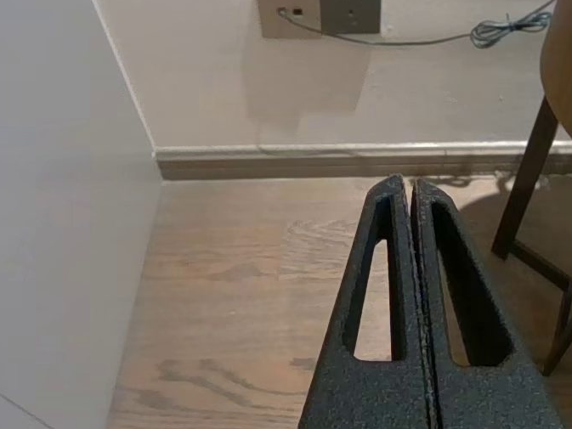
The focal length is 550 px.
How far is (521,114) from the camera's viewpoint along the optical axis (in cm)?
88.4

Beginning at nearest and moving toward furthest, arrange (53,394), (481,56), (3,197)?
(3,197), (53,394), (481,56)

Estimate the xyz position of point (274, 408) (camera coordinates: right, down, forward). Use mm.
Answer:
(-14, 264, 762)

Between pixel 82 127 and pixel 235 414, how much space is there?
42.7 cm

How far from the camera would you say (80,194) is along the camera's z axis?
2.444 feet

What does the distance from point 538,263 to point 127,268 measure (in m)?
0.63

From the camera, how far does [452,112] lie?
0.89m

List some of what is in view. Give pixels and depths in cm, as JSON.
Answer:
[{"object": "floor", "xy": [243, 308], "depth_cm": 86.7}]

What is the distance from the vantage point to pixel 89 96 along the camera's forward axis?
2.538 ft

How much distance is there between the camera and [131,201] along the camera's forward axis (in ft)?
2.94

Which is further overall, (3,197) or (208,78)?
(208,78)

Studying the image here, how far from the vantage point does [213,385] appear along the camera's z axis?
0.79 meters

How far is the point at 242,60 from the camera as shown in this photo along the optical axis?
83.8 centimetres

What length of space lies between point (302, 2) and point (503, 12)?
0.921 feet

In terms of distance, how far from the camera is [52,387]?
0.67 meters

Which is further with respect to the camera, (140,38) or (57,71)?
(140,38)

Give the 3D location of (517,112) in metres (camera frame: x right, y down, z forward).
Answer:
(0.385, -0.170, 0.881)

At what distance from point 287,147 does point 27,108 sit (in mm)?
445
